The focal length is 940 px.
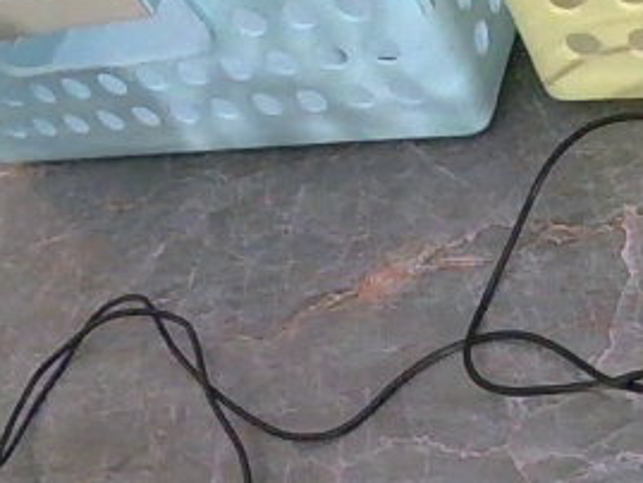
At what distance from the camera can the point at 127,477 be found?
0.800 ft

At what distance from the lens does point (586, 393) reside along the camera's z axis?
196 mm

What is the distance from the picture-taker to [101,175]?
0.322 meters

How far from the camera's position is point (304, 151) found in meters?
0.280

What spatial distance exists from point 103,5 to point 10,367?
4.87 inches

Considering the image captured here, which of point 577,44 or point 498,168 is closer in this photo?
point 577,44

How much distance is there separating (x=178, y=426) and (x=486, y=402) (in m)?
0.085

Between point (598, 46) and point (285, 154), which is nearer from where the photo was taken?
point (598, 46)

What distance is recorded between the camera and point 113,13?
0.729ft

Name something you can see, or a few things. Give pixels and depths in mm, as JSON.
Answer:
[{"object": "blue basket", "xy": [266, 44], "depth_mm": 236}]

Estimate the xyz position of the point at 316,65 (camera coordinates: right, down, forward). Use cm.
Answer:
(-0.1, -4.3, 23.9)

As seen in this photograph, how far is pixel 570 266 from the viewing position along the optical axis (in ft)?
0.706

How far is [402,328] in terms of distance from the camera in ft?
0.748

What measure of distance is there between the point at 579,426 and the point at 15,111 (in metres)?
0.205

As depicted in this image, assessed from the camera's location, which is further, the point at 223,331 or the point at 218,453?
the point at 223,331

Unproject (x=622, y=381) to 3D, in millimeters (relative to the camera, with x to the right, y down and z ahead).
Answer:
(60, 28, 181)

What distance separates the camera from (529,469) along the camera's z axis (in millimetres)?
193
